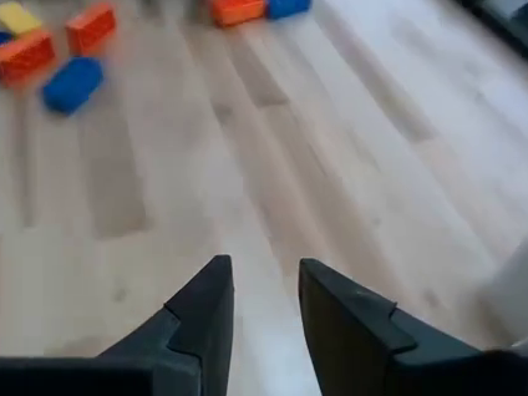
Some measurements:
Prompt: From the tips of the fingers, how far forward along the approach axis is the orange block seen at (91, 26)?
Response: ~0.391 meters

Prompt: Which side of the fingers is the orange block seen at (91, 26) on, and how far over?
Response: left by 0.164 meters

